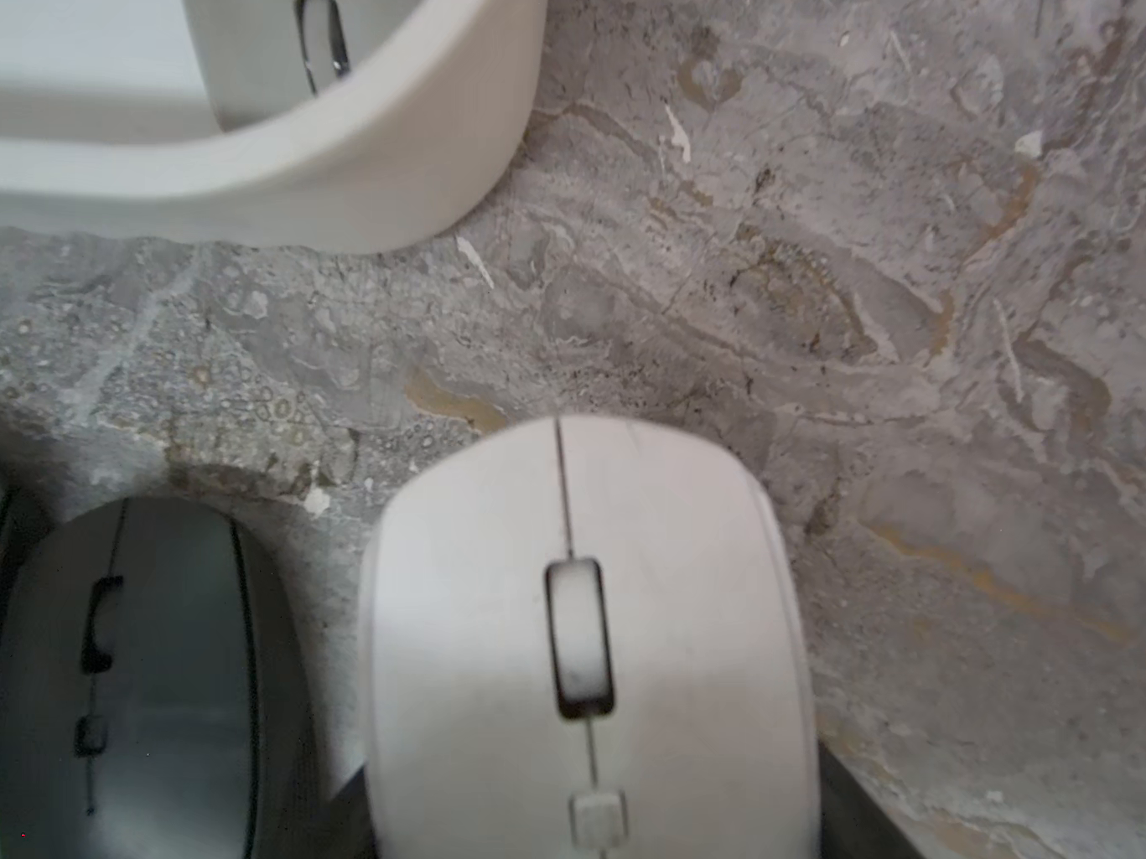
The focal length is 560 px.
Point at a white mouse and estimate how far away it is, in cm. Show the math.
Position in the image: (535, 670)
Edges: (361, 685), (809, 685)
Size in pixels = 809 - 361 = 448 px
Actual size ≈ 5.8 cm
Depth = focal length · actual size / size in pixels = 560 · 5.8 / 448 = 7.2 cm
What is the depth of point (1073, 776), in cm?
13.3
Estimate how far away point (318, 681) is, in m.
0.136
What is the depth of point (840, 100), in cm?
13.0
